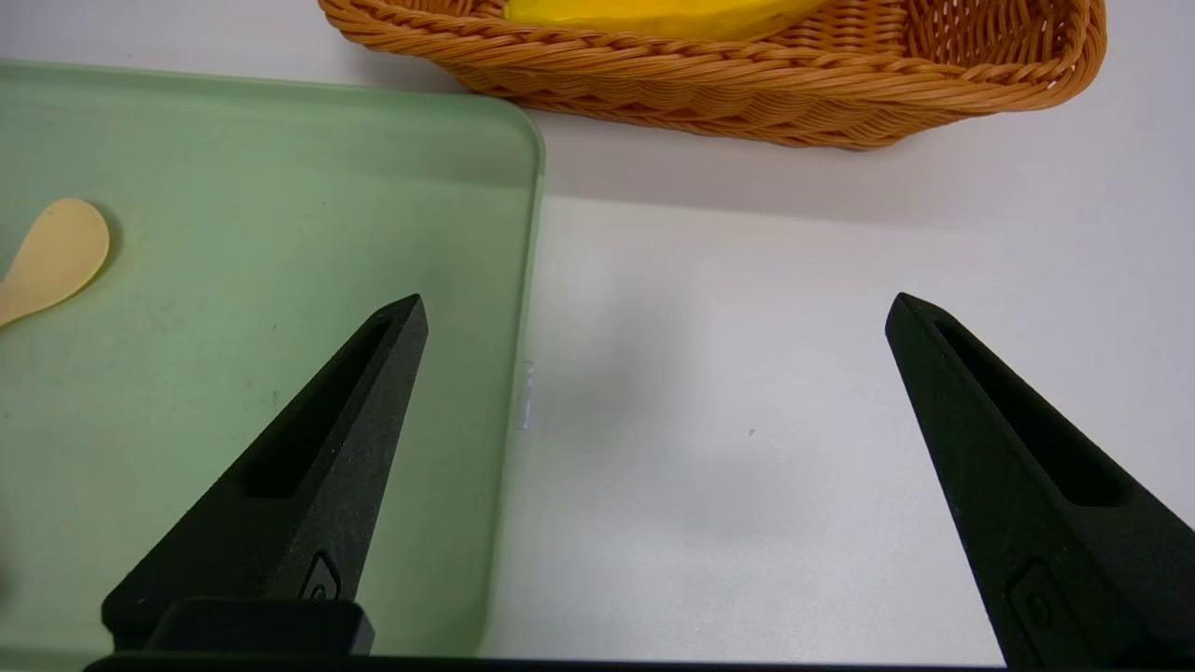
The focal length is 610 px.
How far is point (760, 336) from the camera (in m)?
0.281
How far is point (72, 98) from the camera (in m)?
0.302
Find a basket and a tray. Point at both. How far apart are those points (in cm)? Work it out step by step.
Basket: at (747, 85), depth ≈ 21.8 cm
Tray: at (234, 188), depth ≈ 29.2 cm
Difference in the image plane ≈ 23.2 cm
Depth difference = 29.2 − 21.8 = 7.4 cm
Straight-line distance = √(difference in the image plane² + depth difference²) = √(23.2² + 7.4²) = 24.4 cm
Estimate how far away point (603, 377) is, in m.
0.274
